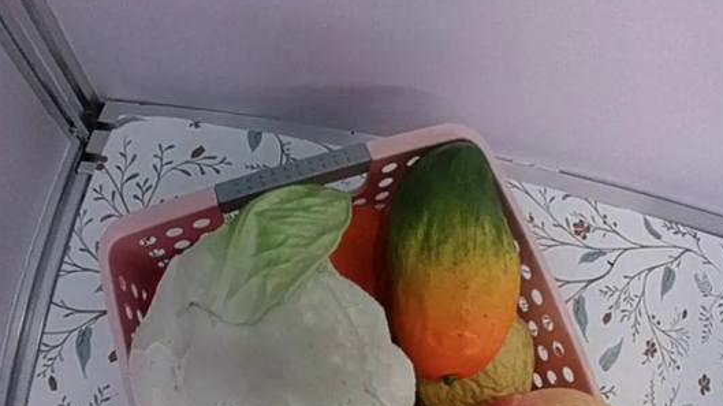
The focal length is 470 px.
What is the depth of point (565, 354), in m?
0.217
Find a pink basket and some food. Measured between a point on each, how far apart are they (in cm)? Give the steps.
Pink basket: pixel (140, 244), depth ≈ 22.1 cm
Food: pixel (453, 257), depth ≈ 18.9 cm
Gap across the image ≈ 14.8 cm
Depth gap = 22.1 − 18.9 = 3.2 cm
Total distance = √(gap across the image² + depth gap²) = √(14.8² + 3.2²) = 15.1 cm
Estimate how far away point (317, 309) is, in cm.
13.5
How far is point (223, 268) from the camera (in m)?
0.142
